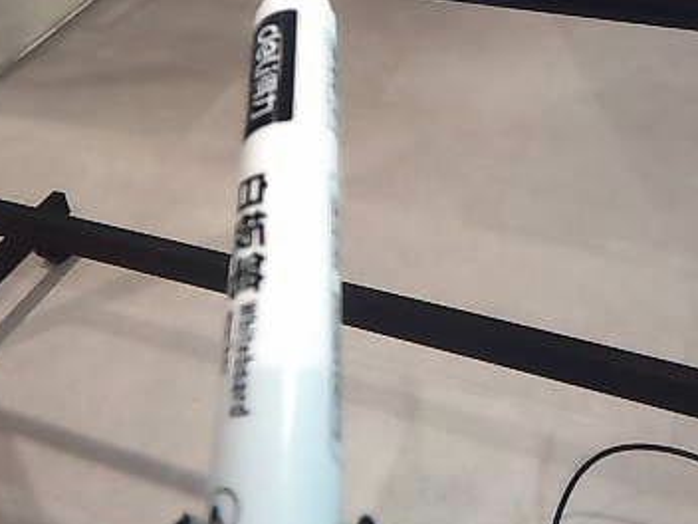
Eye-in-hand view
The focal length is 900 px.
Depth to point x=391, y=133, please. No need to be exact. Write numbers in words. One hundred sixty-five centimetres
Camera-to-point x=381, y=54 range? No need to be exact. Write numbers in words. One hundred eighty-six centimetres
Let me know the depth of point x=282, y=467. No need to be exact. Write numbers in words. Ten centimetres
Point x=625, y=257 — depth? No need to be exact. Write numbers in words. One hundred thirty-six centimetres
please estimate depth for point x=359, y=280
No need to be exact. Write numbers in words. One hundred thirty-seven centimetres
